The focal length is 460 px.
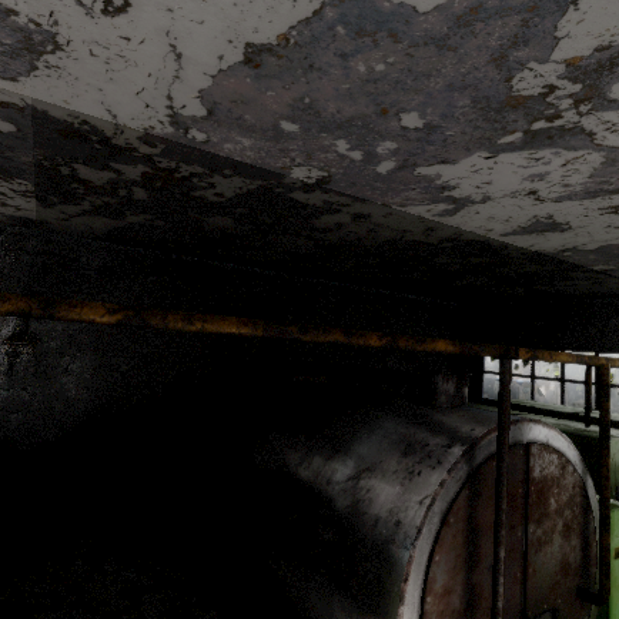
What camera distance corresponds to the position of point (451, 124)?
15.4 ft

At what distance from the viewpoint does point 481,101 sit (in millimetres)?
4190

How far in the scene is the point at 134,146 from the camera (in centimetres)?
644

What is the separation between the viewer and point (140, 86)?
480 centimetres

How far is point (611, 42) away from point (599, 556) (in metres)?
5.71

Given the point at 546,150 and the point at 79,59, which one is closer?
the point at 79,59

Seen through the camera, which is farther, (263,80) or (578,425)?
(578,425)

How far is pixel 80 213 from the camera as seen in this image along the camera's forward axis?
10.7 metres

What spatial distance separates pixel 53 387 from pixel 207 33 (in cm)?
1219

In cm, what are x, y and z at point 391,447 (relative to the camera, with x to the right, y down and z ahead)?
(104, 166, 560)

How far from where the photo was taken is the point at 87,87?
498cm

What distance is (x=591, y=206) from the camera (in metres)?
6.57

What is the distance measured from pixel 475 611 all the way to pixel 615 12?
557cm

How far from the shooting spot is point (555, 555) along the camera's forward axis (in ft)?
17.9

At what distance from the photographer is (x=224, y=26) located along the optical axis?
3.66 metres

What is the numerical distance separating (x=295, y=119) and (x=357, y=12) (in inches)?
73.1

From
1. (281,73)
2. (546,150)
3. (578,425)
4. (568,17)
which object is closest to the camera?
(568,17)

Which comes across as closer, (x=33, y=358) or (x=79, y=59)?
(x=79, y=59)

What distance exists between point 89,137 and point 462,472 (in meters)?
6.26

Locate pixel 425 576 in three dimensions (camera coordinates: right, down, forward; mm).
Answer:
(1162, 2579, 4504)

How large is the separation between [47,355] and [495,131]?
12.9 m

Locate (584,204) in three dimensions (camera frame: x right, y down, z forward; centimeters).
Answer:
(429, -163, 655)

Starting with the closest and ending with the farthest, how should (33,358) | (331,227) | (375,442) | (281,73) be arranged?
(281,73)
(375,442)
(331,227)
(33,358)
